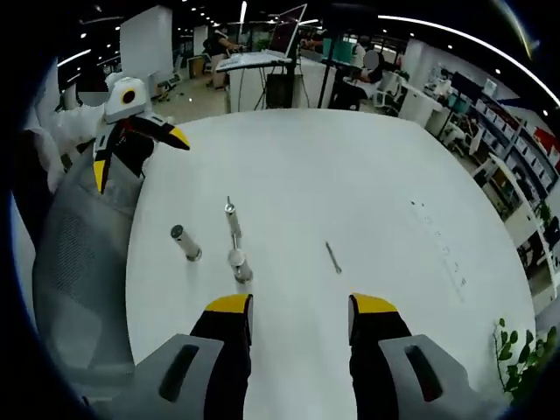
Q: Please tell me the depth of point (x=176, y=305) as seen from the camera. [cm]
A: Roughly 19.5 cm.
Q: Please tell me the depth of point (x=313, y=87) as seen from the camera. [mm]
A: Roughly 1689 mm.
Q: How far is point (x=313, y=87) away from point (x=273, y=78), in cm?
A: Roughly 45.0 cm.
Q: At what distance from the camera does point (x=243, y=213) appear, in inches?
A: Roughly 11.7 in.
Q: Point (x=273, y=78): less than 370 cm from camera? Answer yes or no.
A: Yes.
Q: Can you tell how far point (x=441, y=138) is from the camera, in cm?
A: Roughly 249.5 cm.
